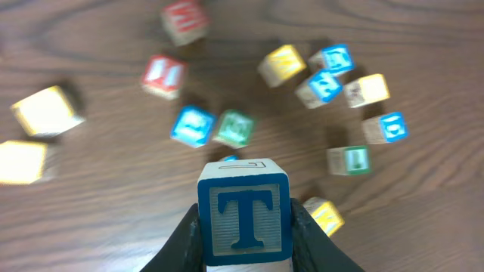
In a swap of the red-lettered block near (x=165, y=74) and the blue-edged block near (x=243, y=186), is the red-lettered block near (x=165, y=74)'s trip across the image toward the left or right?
Right.
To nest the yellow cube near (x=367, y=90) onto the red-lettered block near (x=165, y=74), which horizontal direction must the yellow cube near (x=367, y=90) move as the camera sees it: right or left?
Left.
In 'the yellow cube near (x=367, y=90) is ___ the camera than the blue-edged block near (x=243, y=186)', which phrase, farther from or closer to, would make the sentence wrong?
Closer to.
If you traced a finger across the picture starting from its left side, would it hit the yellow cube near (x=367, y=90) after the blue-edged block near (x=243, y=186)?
Yes.
